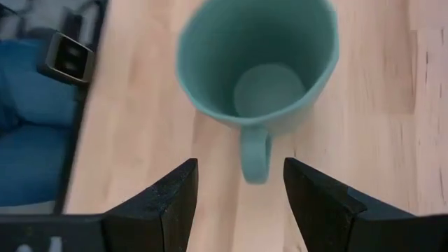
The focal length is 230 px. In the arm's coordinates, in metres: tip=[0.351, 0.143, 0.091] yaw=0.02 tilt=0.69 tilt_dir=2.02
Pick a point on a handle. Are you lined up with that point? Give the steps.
Handle: at (255, 143)
Spot straight below the gripper: (251, 168)
Error right in the picture: about 0.003 m
Error up in the picture: about 0.013 m
Picture right, in the arm's axes = (cos(yaw), sin(yaw)) = (cos(0.02), sin(0.02)) = (1.000, 0.020)
Picture up, in the arm's axes = (-sin(yaw), cos(yaw)) = (-0.020, 1.000)
Move = error right * picture right + error up * picture up = 0.003 * (1.000, 0.020) + 0.013 * (-0.020, 1.000) = (0.003, 0.013) m
New position = tip + move = (0.351, 0.143) + (0.003, 0.013) = (0.354, 0.156) m
Length of the move = sqrt(0.003^2 + 0.013^2) = 0.013 m
Lined up (within 0.02 m)? 0.013 < 0.02, so yes
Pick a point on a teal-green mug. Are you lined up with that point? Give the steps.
Teal-green mug: at (259, 48)
Spot straight below the gripper: (251, 168)
Error right in the picture: about 0.001 m
Error up in the picture: about 0.100 m
Picture right, in the arm's axes = (cos(yaw), sin(yaw)) = (cos(0.02), sin(0.02)) = (1.000, 0.020)
Picture up, in the arm's axes = (-sin(yaw), cos(yaw)) = (-0.020, 1.000)
Move = error right * picture right + error up * picture up = 0.001 * (1.000, 0.020) + 0.100 * (-0.020, 1.000) = (-0.001, 0.100) m
New position = tip + move = (0.351, 0.143) + (-0.001, 0.100) = (0.350, 0.243) m
Length of the move = sqrt((-0.001)^2 + 0.100^2) = 0.100 m
Lined up (within 0.02 m)? 0.100 >= 0.02, so no
